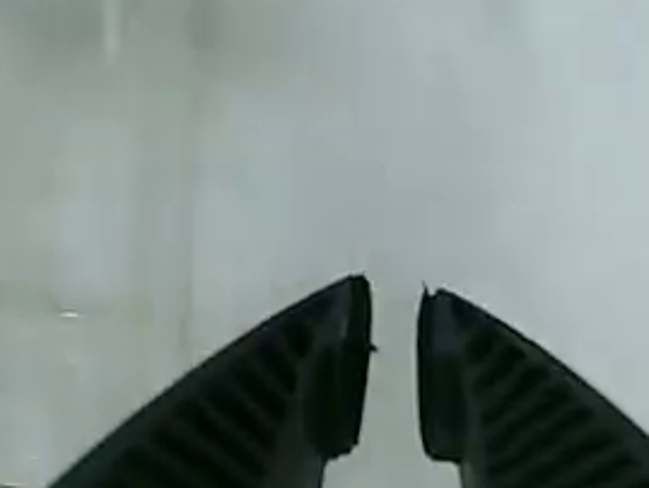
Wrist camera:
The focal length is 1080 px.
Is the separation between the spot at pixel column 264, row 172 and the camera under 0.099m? no
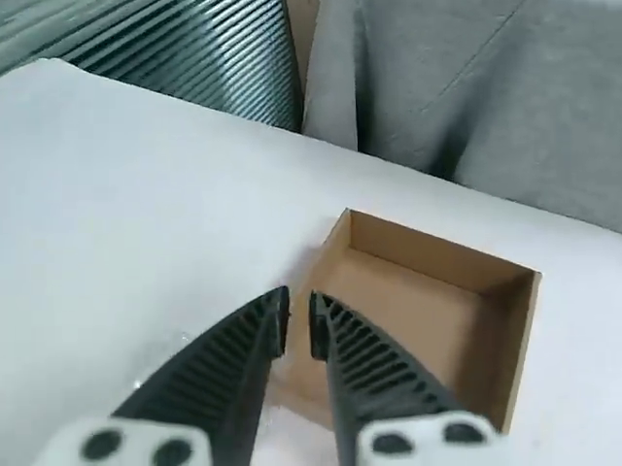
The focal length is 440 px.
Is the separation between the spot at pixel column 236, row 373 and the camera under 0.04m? no
